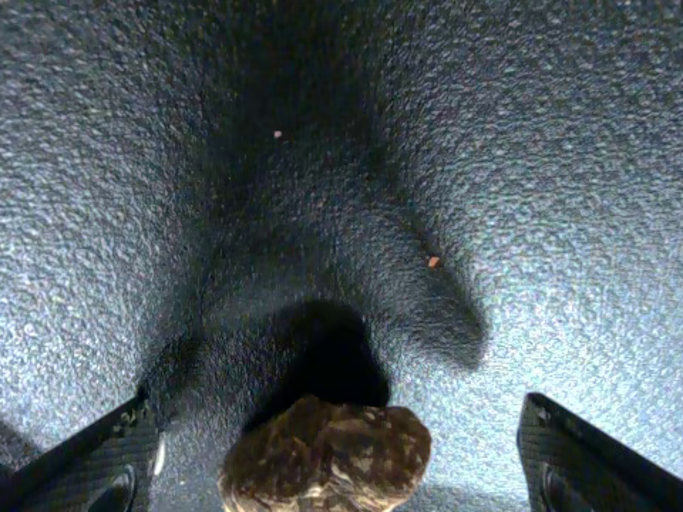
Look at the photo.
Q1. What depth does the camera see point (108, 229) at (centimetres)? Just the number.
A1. 7.8

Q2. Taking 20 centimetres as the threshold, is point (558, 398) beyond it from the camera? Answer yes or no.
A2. no

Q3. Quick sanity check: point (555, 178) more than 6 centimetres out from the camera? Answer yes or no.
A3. yes

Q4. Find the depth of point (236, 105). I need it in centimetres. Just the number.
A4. 7.2

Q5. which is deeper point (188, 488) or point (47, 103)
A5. point (188, 488)

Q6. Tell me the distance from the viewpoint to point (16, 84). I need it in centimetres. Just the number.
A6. 6.6

